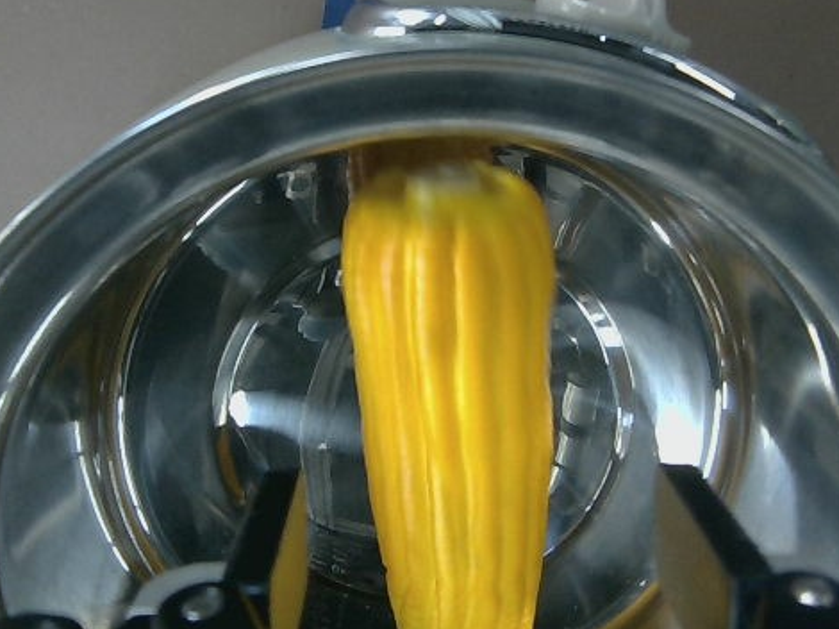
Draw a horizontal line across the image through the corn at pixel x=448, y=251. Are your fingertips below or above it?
Below.

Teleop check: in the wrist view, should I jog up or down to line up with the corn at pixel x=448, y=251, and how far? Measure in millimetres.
Up: 45 mm.

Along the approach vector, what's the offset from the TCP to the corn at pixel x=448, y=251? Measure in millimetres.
30 mm.

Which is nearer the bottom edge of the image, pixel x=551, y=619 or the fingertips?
Pixel x=551, y=619.

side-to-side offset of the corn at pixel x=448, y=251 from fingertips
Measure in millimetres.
Left: 4 mm.

